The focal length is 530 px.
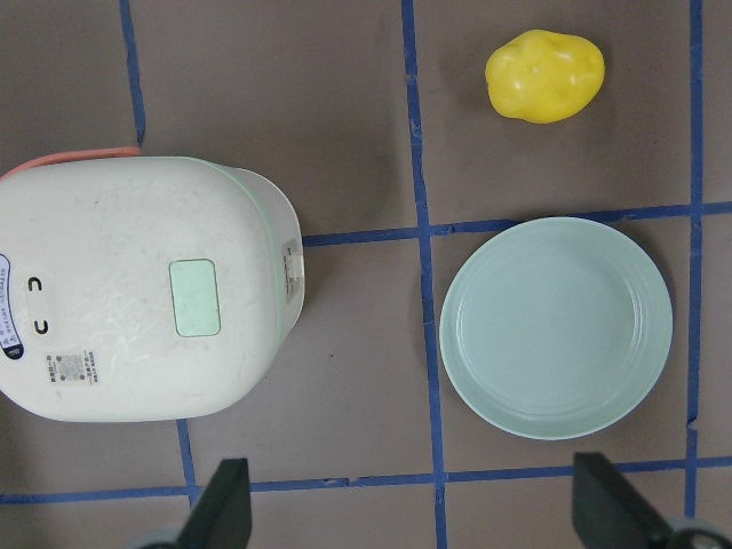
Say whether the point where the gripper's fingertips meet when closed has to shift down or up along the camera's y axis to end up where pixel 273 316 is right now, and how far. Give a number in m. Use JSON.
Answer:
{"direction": "up", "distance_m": 0.032}

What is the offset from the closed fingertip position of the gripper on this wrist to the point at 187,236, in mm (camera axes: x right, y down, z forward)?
(-115, -80, 143)

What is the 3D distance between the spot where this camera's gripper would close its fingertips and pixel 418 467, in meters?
0.384

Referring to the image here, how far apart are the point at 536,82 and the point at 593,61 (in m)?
0.047

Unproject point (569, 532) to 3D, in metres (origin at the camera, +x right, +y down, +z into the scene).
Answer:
(0.197, 0.253, 0.521)

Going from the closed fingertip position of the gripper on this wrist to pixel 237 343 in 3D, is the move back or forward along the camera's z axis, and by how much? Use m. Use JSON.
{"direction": "forward", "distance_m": 0.155}

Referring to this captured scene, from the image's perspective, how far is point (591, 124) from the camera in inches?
18.13

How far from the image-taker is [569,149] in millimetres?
465

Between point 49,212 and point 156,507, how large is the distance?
36.0 centimetres

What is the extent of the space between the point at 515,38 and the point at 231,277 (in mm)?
322

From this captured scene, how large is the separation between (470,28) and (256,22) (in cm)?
18.5

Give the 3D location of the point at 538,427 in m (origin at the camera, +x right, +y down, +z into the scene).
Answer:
(0.157, 0.141, 0.491)

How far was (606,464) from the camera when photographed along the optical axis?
0.137m

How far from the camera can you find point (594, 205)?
471 mm

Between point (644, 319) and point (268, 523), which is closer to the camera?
point (644, 319)

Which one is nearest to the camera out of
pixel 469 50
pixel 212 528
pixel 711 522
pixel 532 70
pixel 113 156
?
pixel 212 528

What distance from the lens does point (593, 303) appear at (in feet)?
1.566

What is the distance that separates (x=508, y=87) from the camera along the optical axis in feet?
1.377

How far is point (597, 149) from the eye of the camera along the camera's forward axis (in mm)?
464

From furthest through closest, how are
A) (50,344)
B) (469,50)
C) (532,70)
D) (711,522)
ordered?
(711,522) → (469,50) → (532,70) → (50,344)

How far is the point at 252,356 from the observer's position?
32.1 centimetres

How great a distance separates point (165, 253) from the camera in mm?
304

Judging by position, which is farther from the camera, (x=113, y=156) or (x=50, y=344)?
(x=113, y=156)

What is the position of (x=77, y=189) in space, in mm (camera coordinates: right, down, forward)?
(-167, -49, 304)

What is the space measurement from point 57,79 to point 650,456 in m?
0.652

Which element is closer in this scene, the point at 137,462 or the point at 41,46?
the point at 41,46

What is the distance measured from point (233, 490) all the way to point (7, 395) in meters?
0.272
